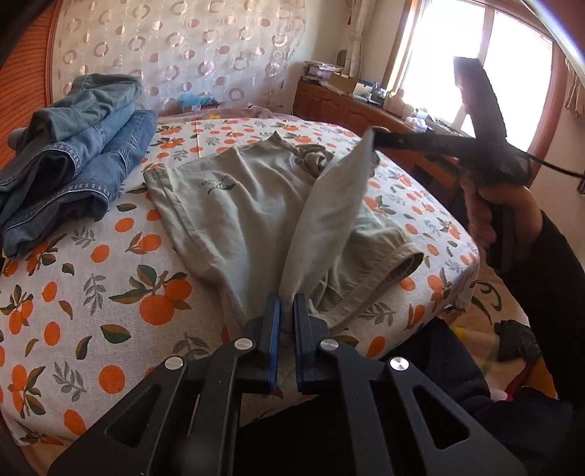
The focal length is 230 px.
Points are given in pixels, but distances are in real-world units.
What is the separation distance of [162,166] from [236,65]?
6.553 ft

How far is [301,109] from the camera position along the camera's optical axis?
6.606ft

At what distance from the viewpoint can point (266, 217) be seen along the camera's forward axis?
0.671ft

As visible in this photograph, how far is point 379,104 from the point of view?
5.067 feet

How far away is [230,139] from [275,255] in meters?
0.264

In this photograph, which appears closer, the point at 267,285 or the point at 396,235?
the point at 267,285

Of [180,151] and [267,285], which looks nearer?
[267,285]

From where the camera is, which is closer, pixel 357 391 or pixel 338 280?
pixel 357 391

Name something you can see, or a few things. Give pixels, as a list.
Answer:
- orange-print bed cover (91, 300)

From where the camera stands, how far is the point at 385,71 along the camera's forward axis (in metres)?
1.461

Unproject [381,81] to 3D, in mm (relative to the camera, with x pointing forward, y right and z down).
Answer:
(1542, 874, -1533)

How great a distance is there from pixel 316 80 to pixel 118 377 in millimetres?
2407

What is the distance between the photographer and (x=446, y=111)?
4.050ft

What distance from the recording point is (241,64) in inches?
60.14

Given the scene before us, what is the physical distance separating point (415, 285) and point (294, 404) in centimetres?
16.1

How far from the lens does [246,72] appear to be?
1.604 m

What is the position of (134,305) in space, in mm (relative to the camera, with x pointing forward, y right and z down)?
(133, -111, 43)

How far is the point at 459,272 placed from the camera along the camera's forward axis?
234 millimetres
